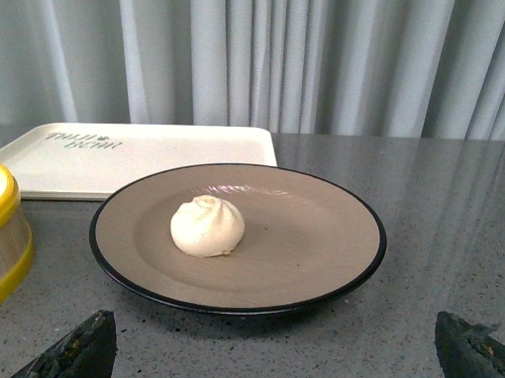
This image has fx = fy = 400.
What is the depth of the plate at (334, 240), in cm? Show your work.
True span ≈ 21.0 cm
Edge pixels: (90, 232), (386, 246)
Span in the image = √((386 - 90)² + (246 - 232)²) = 296 px
Distance = focal length · true span / span in the image = 400 · 21.0 / 296 = 28.4 cm
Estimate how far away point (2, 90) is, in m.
0.685
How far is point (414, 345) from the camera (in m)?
0.262
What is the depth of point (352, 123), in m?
0.689
